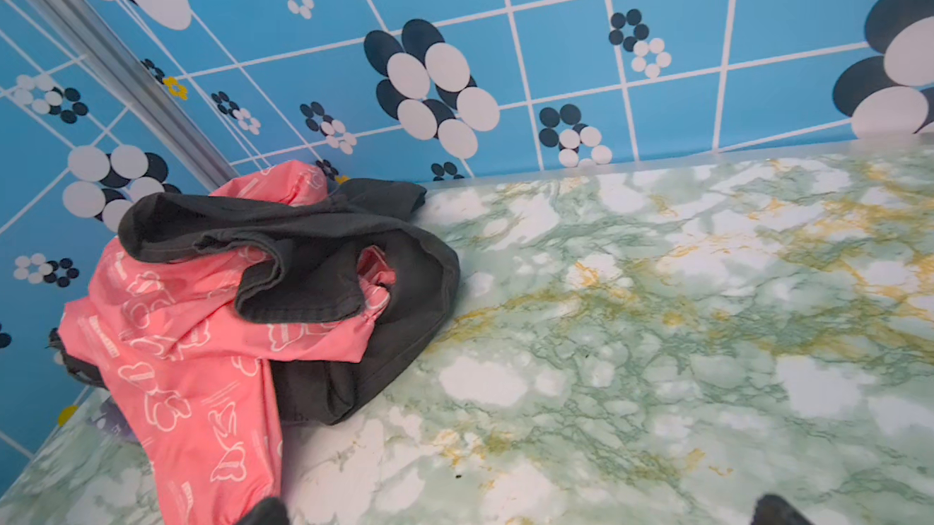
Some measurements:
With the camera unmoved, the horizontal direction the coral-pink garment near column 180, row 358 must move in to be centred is right.
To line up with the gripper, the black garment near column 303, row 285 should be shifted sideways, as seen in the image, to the right.
